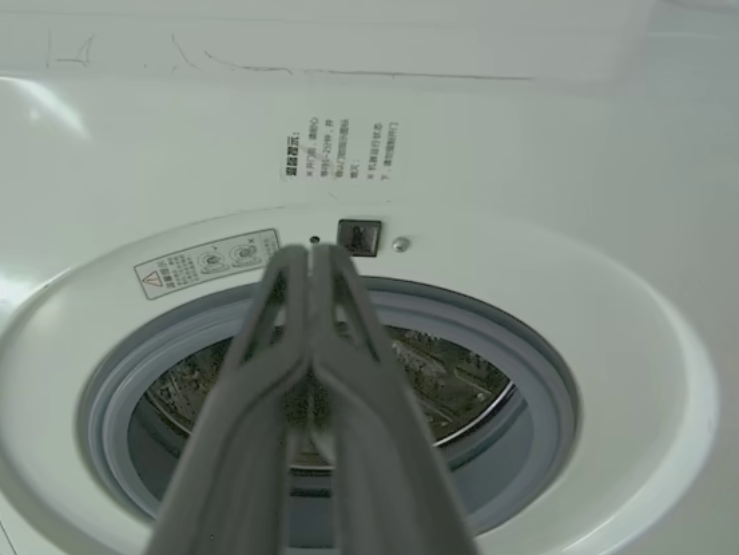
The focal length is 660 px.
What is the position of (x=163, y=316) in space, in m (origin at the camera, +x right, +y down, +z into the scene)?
(-0.118, 0.022, 0.371)

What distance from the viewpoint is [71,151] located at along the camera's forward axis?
0.884 feet

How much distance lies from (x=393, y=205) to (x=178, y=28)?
130 mm

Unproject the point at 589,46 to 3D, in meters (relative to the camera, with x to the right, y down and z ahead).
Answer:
(0.099, -0.105, 0.302)

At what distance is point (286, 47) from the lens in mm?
271

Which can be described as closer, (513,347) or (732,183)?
(732,183)

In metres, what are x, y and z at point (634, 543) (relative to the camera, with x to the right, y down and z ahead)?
(0.206, 0.208, 0.555)

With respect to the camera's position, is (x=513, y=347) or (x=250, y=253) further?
(x=513, y=347)

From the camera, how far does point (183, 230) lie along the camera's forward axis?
0.325 m

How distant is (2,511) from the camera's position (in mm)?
472

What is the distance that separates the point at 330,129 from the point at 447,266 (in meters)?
0.119

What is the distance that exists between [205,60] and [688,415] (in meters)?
0.386

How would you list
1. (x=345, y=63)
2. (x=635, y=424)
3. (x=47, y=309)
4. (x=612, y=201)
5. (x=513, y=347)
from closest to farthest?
(x=345, y=63) < (x=612, y=201) < (x=47, y=309) < (x=513, y=347) < (x=635, y=424)

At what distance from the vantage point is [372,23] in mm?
297

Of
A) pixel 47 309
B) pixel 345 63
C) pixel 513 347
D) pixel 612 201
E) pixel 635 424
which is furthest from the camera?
pixel 635 424

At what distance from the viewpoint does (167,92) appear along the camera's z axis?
255 mm

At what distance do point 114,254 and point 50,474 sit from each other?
0.231 m

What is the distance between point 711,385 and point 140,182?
0.350 meters

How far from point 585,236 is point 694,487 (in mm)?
274

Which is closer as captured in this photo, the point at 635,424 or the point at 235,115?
the point at 235,115

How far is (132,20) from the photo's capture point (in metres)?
0.277

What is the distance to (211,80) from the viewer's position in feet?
0.834

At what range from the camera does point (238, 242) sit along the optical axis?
0.336 meters
